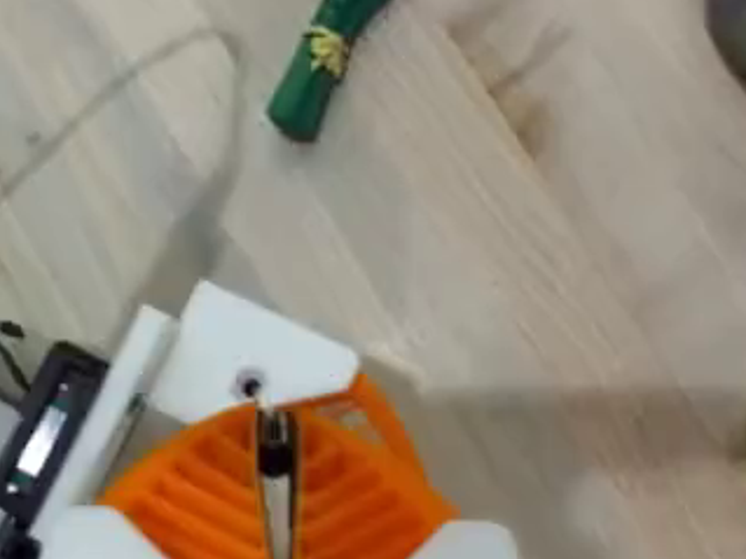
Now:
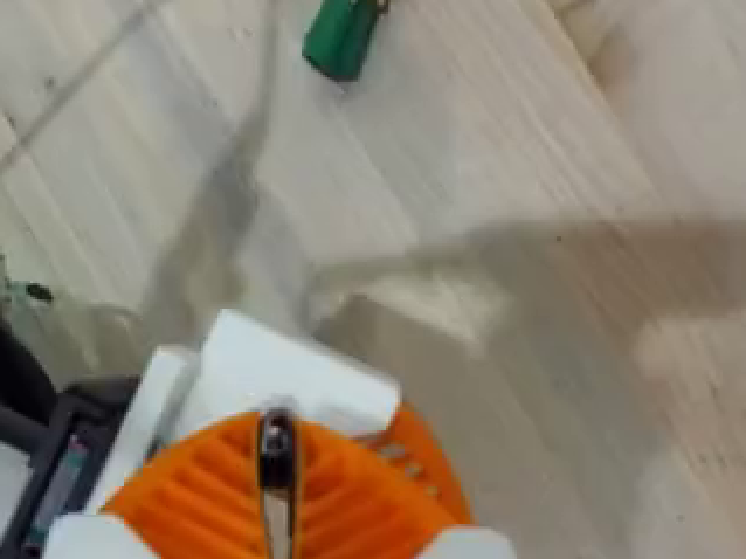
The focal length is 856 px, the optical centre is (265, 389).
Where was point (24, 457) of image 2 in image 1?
[12, 409]
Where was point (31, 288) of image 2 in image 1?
[4, 326]
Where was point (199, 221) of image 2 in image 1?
[168, 264]
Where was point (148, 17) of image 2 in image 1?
[128, 83]
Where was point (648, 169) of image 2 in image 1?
[572, 224]
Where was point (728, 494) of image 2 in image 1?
[655, 520]
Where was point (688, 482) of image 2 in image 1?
[619, 509]
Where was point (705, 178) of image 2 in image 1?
[621, 233]
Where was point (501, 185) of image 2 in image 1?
[444, 236]
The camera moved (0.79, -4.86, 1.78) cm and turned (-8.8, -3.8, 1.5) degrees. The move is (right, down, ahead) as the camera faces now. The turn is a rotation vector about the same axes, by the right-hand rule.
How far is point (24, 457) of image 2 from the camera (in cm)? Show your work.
Same point in image 1: (12, 409)
Lens distortion: small
Without the rotation = (12, 409) rotated by (8.8, 3.8, -1.5) degrees = (70, 284)
Shift in y = 284 − 457 = -173 px
Pixels from centre = 284 − 389 = -105 px
Depth = (focal length × move down − pixels from centre × move ahead) / shift = (856 × (-4.86) − (-105) × 1.78) / (-173) = (-4160.16 − (-186.9)) / (-173) = -3973.26 / (-173) = 23.0 cm
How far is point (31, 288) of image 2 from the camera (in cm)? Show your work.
Same point in image 1: (4, 326)
Lens distortion: small
Without the rotation = (4, 326) rotated by (8.8, 3.8, -1.5) degrees = (57, 200)
Shift in y = 200 − 288 = -88 px
Pixels from centre = 200 − 389 = -189 px
Depth = (focal length × move down − pixels from centre × move ahead) / shift = (856 × (-4.86) − (-189) × 1.78) / (-88) = (-4160.16 − (-336.42)) / (-88) = -3823.74 / (-88) = 43.5 cm
